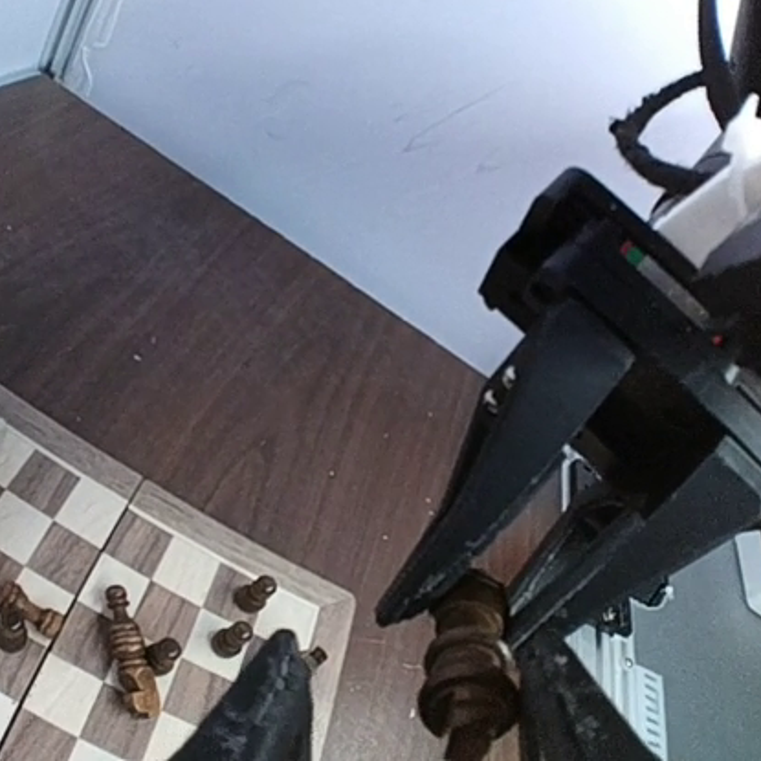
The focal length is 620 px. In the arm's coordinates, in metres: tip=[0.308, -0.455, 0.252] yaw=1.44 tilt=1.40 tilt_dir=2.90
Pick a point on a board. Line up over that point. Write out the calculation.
Board: at (59, 521)
Spot straight below the gripper: (416, 659)
Gap right in the picture ~ -0.081 m
Gap up in the picture ~ 0.117 m
Picture right, in the arm's axes = (cos(yaw), sin(yaw)) = (cos(1.44), sin(1.44)) = (0.130, 0.991)
Picture up, in the arm's axes = (-sin(yaw), cos(yaw)) = (-0.991, 0.130)
Move = gap right * picture right + gap up * picture up = -0.081 * (0.130, 0.991) + 0.117 * (-0.991, 0.130) = (-0.126, -0.065) m
Target = tip + move = (0.308, -0.455) + (-0.126, -0.065) = (0.182, -0.520) m
Length of the move = sqrt((-0.126)**2 + (-0.065)**2) = 0.142 m
Lined up to begin with (within 0.02 m)? 0.142 >= 0.02, so no
